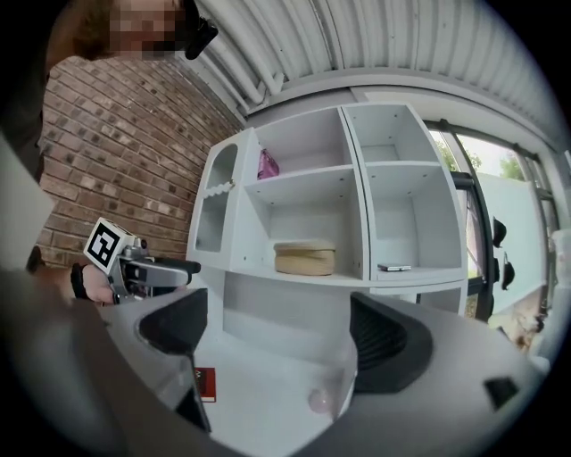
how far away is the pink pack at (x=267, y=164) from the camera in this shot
Approximately 616 millimetres
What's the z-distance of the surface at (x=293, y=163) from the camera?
Approximately 715 millimetres
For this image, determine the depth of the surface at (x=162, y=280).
Approximately 138 millimetres
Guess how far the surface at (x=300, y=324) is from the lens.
Approximately 598 millimetres
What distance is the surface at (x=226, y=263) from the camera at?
Approximately 429 millimetres
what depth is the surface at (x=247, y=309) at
Approximately 722 millimetres
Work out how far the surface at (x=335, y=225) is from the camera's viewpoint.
Approximately 564 millimetres
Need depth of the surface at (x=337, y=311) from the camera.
Approximately 551 millimetres
